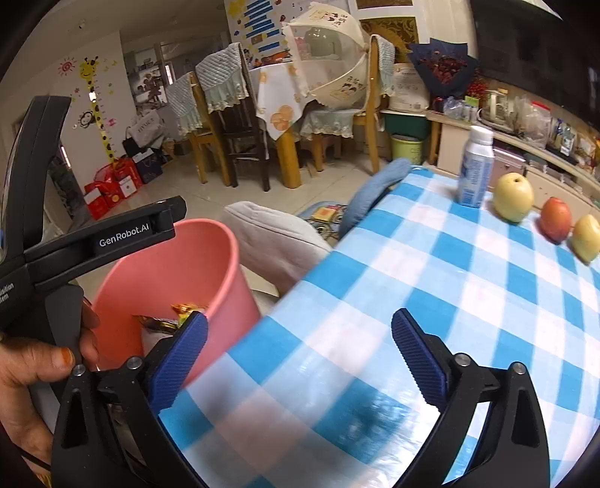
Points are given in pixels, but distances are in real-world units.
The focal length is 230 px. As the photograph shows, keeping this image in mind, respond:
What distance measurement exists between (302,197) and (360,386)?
1.236m

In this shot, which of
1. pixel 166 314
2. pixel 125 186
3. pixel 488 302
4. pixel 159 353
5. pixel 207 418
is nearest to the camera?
pixel 159 353

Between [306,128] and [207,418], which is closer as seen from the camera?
[207,418]

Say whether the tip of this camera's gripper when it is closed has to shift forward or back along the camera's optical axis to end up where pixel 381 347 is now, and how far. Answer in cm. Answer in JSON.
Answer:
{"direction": "forward", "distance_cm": 5.1}

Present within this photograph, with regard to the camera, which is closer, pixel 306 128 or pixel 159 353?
pixel 159 353

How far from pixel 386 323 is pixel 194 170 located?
96.93 inches

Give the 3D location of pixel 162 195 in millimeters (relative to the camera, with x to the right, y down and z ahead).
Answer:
(-1315, -506, 1864)

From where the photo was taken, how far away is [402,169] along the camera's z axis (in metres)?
0.419

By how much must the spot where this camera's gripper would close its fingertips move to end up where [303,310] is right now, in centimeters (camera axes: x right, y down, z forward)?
(0.1, 2.4, 9.3)

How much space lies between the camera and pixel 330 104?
109.5cm

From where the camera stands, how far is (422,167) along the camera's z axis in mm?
459

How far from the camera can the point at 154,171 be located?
2381 mm

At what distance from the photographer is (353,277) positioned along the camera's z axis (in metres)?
0.245

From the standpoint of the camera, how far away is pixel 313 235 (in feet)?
0.995

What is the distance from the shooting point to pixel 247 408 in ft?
0.500

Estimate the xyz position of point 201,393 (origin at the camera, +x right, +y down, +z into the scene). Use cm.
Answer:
(-9.0, 13.0, 16.3)

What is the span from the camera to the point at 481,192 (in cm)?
28.7

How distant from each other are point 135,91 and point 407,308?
4388 millimetres

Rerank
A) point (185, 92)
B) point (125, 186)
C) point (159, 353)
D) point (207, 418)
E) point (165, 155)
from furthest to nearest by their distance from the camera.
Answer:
1. point (165, 155)
2. point (125, 186)
3. point (185, 92)
4. point (207, 418)
5. point (159, 353)

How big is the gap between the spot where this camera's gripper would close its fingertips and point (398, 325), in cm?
5.4

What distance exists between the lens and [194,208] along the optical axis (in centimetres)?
147.6

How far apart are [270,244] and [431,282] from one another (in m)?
0.223

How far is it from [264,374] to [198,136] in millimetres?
1792

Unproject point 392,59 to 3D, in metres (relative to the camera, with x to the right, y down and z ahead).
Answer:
(0.555, -1.159, 0.977)

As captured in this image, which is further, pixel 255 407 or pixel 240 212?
pixel 240 212

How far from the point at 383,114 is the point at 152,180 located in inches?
104.49

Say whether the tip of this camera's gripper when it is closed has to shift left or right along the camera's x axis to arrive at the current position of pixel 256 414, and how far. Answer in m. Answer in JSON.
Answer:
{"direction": "left", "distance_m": 0.037}
